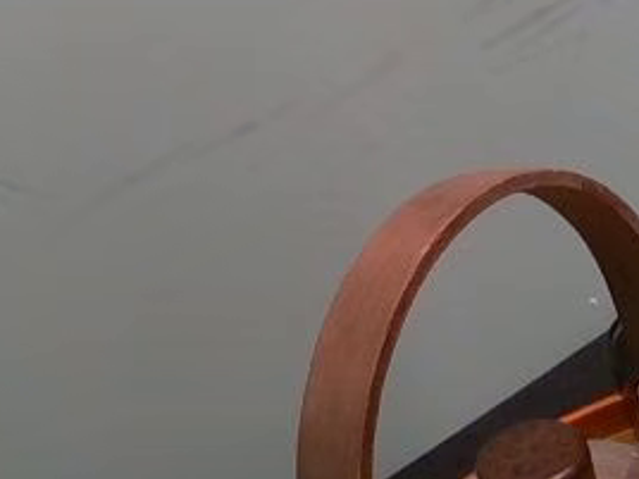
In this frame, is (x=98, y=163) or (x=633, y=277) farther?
(x=98, y=163)

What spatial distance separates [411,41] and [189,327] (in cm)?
15.8

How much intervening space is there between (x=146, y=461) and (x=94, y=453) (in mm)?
24

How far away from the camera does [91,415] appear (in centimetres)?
41.1

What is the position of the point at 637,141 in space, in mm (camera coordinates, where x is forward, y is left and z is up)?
(468, -157, 49)

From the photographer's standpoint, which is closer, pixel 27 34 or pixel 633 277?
pixel 633 277

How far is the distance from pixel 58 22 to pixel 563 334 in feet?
0.939

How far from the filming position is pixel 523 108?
441mm

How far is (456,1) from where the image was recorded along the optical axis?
0.415 meters

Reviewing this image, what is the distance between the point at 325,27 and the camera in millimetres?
397

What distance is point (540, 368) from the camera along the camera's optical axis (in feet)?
1.580

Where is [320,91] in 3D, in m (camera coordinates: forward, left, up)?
(0.404, 0.000, 0.064)

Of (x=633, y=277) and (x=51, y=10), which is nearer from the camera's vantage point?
(x=633, y=277)

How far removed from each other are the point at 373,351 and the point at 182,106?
22.0 centimetres

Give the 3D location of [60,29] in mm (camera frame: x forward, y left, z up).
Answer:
(361, 101, 82)

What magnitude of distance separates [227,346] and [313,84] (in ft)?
0.396

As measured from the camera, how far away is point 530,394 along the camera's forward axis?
0.473 meters

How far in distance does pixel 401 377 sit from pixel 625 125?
16.4 cm

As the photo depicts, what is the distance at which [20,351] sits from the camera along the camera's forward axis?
1.286ft

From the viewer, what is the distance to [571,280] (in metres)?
0.474

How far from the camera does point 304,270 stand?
0.424 m
